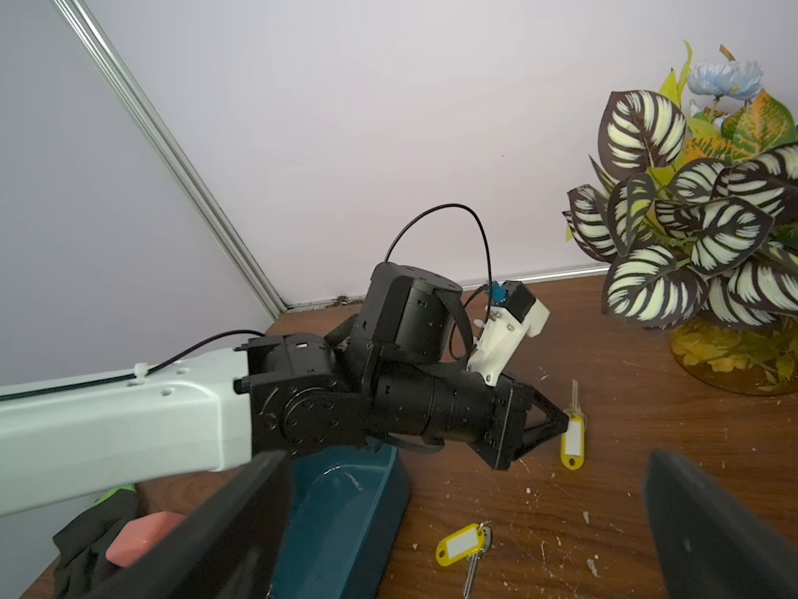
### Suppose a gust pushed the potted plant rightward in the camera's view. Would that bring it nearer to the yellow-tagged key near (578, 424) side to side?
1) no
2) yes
1

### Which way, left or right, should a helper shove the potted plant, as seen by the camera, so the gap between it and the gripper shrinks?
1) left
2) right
1

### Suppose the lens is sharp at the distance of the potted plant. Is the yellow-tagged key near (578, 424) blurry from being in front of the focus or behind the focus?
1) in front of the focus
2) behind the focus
2

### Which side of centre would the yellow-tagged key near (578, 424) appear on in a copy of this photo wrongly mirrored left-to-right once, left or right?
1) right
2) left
2

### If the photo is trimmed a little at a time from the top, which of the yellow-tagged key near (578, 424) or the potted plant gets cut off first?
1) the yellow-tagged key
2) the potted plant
2

